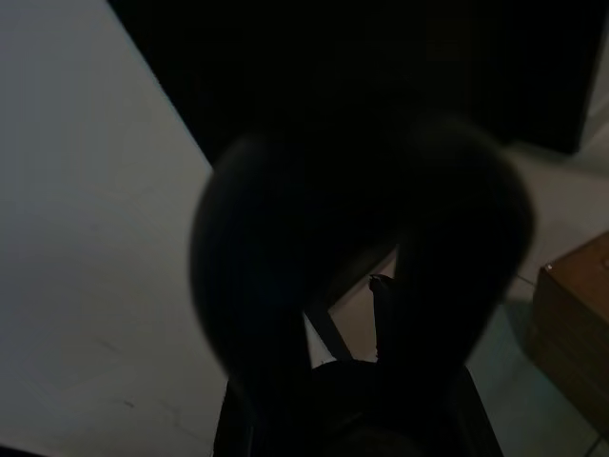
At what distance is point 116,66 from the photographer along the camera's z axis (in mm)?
292

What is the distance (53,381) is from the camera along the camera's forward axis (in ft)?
1.324

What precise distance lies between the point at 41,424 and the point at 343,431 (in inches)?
19.43

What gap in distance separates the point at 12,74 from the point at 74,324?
0.786 feet

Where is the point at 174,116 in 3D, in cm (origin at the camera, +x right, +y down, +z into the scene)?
(-11.5, -9.7, 33.6)

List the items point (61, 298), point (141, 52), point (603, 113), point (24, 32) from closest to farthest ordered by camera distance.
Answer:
point (24, 32), point (141, 52), point (61, 298), point (603, 113)

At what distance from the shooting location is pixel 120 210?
1.157 feet

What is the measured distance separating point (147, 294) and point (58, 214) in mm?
132

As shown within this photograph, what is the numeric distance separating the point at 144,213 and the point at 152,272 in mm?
73

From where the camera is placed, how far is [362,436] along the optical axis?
0.214 feet

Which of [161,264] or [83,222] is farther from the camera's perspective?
[161,264]

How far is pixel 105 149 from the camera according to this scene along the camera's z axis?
0.318m

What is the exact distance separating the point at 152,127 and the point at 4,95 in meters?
0.101

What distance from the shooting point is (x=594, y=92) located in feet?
2.930

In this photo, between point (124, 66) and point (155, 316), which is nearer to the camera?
point (124, 66)

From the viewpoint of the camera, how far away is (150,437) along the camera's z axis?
53.4 centimetres

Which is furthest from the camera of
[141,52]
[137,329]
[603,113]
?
[603,113]

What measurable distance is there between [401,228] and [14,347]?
0.430 metres

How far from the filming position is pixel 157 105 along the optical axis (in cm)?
32.4

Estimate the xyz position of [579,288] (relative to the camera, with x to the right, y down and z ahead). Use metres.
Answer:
(0.360, 0.081, 0.503)

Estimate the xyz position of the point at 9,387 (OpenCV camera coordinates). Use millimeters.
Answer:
(-291, 156, 376)

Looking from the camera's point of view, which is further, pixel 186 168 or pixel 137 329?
pixel 137 329

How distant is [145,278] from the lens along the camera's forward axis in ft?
1.331
